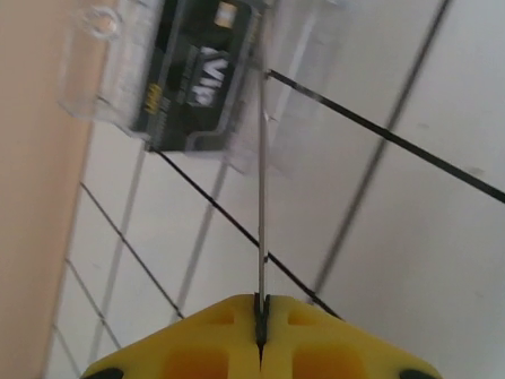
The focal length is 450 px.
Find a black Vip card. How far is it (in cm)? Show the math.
Pixel: (208, 28)
Edge pixels: (152, 47), (244, 70)
Span in the image = sqrt((244 - 152)^2 + (70 - 47)^2) = 95 px
Actual span ≈ 4.9 cm
Depth = focal length * actual span / span in the image = 450 * 4.9 / 95 = 23.2 cm
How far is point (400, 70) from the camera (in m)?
0.207
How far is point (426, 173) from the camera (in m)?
0.199
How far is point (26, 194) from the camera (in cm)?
47.6
